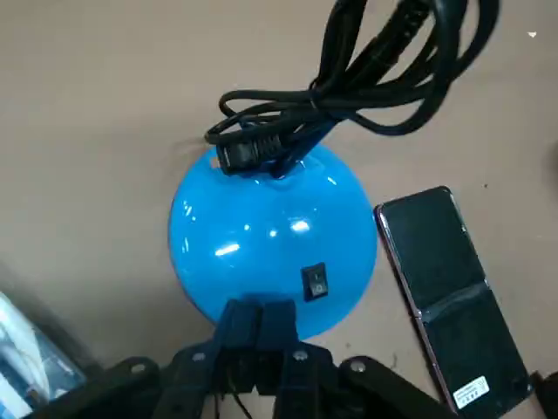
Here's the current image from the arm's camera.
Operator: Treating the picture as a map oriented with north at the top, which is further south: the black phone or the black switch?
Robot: the black phone
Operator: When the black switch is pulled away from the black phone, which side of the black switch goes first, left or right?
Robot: left
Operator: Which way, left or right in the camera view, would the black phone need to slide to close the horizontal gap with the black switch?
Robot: left
